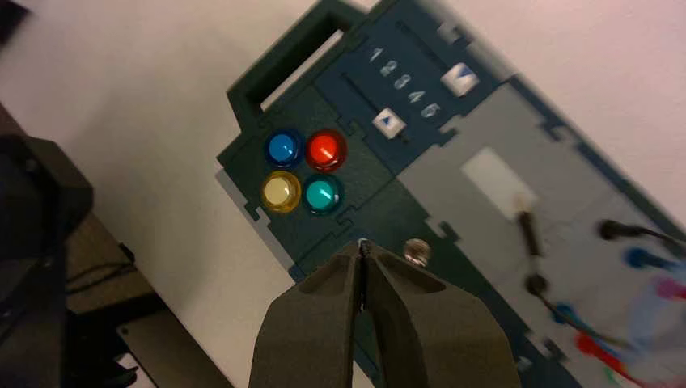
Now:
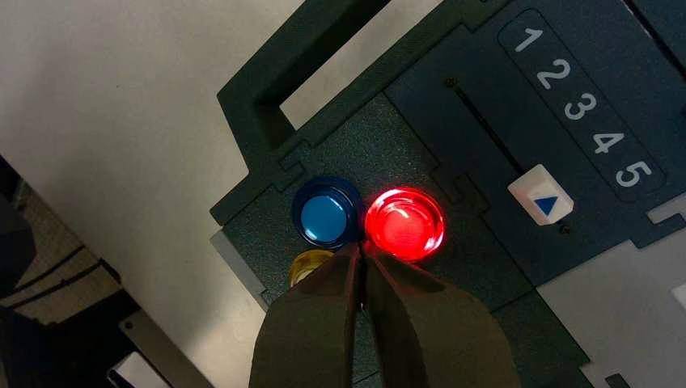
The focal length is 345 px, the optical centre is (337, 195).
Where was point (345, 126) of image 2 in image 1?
[293, 101]
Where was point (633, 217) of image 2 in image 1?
[434, 131]
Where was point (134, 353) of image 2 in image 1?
[127, 354]
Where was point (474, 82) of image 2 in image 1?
[354, 74]
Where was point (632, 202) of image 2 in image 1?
[432, 124]
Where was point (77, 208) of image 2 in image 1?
[111, 204]
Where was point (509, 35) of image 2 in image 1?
[368, 52]
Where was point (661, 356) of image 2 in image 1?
[461, 205]
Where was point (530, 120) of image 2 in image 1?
[381, 89]
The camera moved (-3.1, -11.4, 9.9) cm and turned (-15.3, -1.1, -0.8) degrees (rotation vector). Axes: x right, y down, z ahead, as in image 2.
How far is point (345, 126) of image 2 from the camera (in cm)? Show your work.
Match in image 1: (293, 101)
Lens distortion: small
Corrected for the turn = (293, 101) rotated by (15.3, 1.1, 0.8) degrees = (297, -9)
Shift in y = -9 − 126 = -135 px
Pixels from centre = -9 − 195 = -204 px
Depth = (focal length × move down − pixels from centre × move ahead) ÷ shift = (345 × (-11.4) − (-204) × 9.9) ÷ (-135) = (-3933 − (-2019.6)) ÷ (-135) = -1913.4 ÷ (-135) = 14.2 cm
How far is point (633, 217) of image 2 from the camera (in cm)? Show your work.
Match in image 1: (434, 131)
Lens distortion: small
Corrected for the turn = (434, 131) rotated by (15.3, 1.1, 0.8) degrees = (452, 29)
Shift in y = 29 − 217 = -188 px
Pixels from centre = 29 − 195 = -166 px
Depth = (focal length × move down − pixels from centre × move ahead) ÷ shift = (345 × (-11.4) − (-166) × 9.9) ÷ (-188) = (-3933 − (-1643.4)) ÷ (-188) = -2289.6 ÷ (-188) = 12.2 cm
